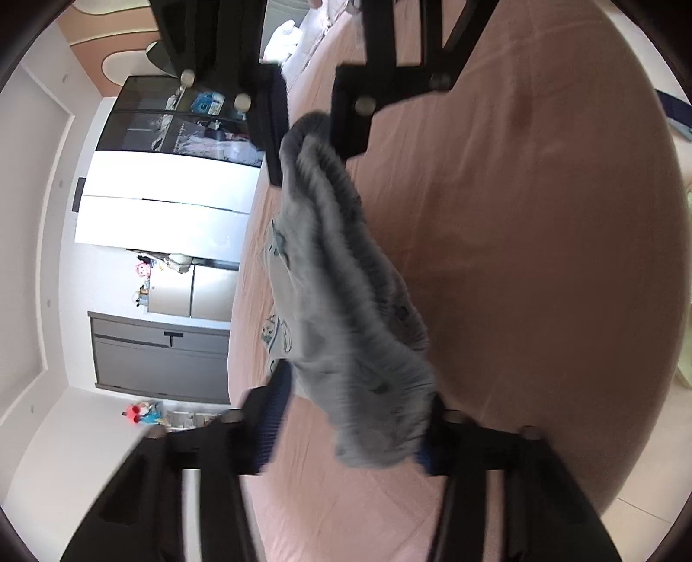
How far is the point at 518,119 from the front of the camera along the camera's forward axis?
9.0 centimetres

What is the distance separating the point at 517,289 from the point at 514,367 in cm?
3.3

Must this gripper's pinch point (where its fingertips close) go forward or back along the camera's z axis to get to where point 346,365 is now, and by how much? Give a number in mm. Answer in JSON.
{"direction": "back", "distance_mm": 52}

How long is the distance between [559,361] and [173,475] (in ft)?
0.441

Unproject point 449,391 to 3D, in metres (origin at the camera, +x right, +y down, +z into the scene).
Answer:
(0.054, 0.048, 0.122)

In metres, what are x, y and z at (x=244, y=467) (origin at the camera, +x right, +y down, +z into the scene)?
(-0.030, 0.051, 0.064)

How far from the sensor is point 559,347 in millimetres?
75

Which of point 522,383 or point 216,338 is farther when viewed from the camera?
point 216,338

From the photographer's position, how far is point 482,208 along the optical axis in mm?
115

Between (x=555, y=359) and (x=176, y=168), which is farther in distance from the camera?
(x=176, y=168)

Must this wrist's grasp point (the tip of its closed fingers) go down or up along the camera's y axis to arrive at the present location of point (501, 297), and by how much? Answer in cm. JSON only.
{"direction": "up", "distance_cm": 3.5}

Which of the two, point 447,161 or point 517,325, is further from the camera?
point 447,161

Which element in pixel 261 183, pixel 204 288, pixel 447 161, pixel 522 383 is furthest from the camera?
pixel 204 288

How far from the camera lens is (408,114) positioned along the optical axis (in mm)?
172

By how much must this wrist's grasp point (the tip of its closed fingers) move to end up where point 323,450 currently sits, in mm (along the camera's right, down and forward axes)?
(-20, 118, 104)

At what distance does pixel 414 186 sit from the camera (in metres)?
0.164

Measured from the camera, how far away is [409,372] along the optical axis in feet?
0.262

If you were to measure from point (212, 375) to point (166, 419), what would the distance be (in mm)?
706

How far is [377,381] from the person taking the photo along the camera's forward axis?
80 mm

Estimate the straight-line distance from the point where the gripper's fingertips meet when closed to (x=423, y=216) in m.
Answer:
0.101

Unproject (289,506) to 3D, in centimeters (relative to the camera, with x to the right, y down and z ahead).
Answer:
(-8.3, 32.1, 30.9)

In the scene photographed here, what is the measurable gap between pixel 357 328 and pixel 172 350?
110.01 inches

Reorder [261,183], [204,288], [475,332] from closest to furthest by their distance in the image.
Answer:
[475,332], [261,183], [204,288]

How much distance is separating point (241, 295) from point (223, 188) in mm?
1168

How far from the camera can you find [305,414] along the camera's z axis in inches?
11.20

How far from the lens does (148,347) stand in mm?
2106

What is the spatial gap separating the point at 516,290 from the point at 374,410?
0.076 meters
